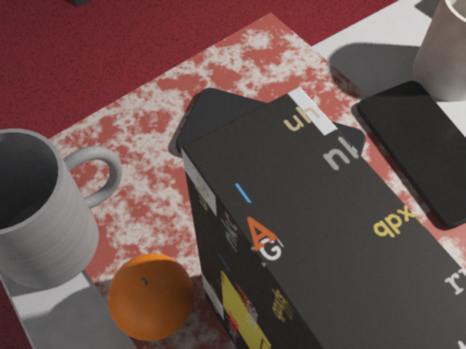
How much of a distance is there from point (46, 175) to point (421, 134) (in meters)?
0.322

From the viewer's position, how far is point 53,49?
136.8 cm

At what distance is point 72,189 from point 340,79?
11.18 inches

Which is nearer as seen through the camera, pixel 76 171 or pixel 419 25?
pixel 76 171

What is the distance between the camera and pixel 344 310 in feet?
0.599

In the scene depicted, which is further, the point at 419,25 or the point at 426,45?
the point at 419,25

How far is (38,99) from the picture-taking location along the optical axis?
4.211ft

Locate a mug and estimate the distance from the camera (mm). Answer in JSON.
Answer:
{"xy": [62, 219], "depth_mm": 349}

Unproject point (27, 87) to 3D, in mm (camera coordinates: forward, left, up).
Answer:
(1304, 516, 218)

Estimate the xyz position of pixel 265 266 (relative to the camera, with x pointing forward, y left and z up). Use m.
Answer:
(0.191, -0.012, -0.034)

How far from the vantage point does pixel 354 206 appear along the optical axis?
8.01 inches

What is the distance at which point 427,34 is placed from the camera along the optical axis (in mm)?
481

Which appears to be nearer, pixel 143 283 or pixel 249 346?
pixel 249 346

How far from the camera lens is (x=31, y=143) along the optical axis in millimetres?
365

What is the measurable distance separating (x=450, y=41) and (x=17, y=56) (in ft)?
3.922

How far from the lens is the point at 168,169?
0.459m

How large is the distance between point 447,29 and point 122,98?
29.9 cm

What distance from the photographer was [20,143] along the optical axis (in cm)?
36.7
